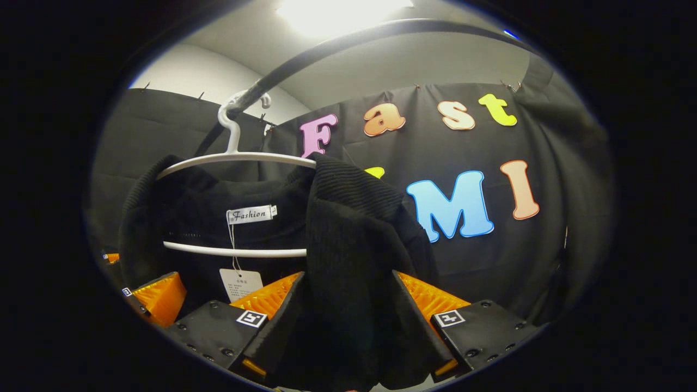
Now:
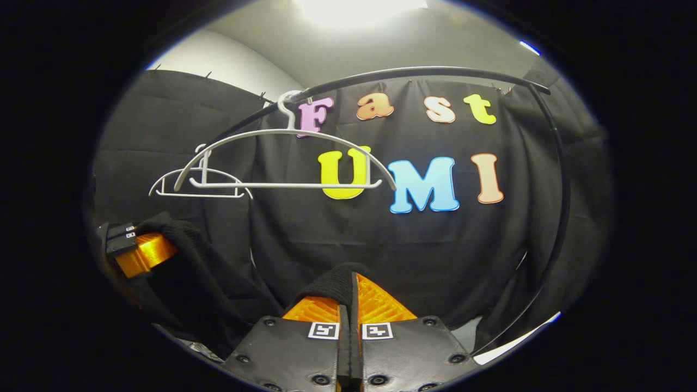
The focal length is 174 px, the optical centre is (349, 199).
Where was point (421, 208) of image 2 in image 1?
[450, 235]
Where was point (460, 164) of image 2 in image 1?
[490, 177]
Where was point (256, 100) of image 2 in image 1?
[256, 123]
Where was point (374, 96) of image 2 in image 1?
[382, 108]
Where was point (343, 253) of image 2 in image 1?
hidden
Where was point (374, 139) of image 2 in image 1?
[387, 158]
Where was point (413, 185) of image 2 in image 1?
[438, 210]
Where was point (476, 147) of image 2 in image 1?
[503, 154]
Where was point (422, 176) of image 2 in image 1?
[449, 197]
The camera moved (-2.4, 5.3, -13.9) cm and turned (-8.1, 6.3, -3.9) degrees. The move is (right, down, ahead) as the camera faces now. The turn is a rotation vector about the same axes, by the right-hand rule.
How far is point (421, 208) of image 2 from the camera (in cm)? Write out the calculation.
Match in image 1: (450, 235)
Lens distortion: too large to triangulate
Depth ~ 81.1 cm
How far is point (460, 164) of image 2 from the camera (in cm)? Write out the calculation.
Match in image 1: (490, 177)
Lens distortion: too large to triangulate
Depth ~ 74.4 cm
